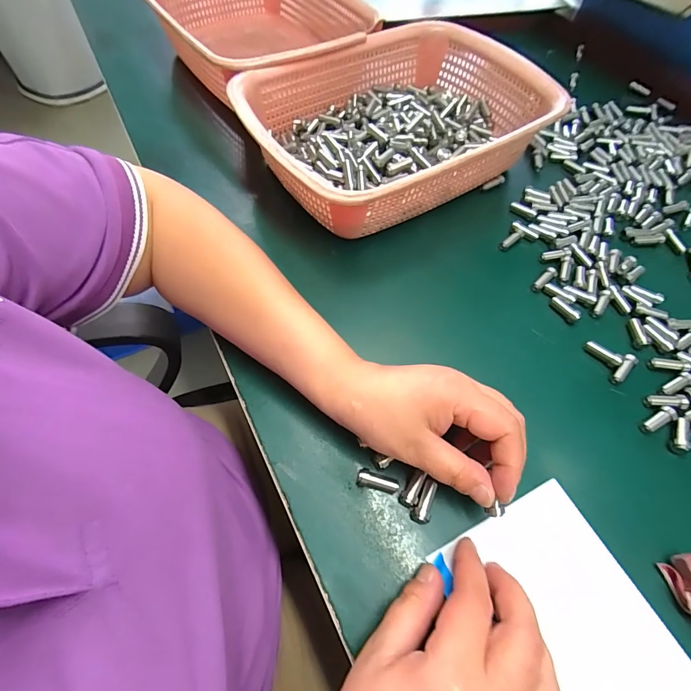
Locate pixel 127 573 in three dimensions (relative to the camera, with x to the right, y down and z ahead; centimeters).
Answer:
(-10.1, 10.5, 17.8)

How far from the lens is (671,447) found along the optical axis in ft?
0.904

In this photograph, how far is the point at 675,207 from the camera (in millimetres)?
391

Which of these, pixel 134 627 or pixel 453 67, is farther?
pixel 453 67

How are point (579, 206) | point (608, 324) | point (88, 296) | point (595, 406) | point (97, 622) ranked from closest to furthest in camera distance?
point (97, 622)
point (88, 296)
point (595, 406)
point (608, 324)
point (579, 206)

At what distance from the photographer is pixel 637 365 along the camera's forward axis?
0.994 ft

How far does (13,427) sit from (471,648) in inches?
8.80

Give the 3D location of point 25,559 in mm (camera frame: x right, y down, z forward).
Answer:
(-127, 85, 152)

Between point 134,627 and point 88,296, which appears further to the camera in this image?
point 88,296

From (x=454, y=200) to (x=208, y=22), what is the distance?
0.511m

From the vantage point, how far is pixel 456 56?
442 mm

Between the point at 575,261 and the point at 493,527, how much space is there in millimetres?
248

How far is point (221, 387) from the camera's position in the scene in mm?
565

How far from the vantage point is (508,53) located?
0.406 metres

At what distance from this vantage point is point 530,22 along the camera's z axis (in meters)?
0.576

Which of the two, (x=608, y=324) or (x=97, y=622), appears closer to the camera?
(x=97, y=622)

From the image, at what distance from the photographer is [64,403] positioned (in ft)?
0.602

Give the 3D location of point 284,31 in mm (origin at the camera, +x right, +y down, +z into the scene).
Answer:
(-97, -498, 608)

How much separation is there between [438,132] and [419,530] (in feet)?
1.259

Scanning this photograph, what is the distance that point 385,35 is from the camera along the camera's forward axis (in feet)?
1.386

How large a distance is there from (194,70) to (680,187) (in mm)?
589

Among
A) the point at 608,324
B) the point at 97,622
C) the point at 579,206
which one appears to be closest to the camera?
the point at 97,622

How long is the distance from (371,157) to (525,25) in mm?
440
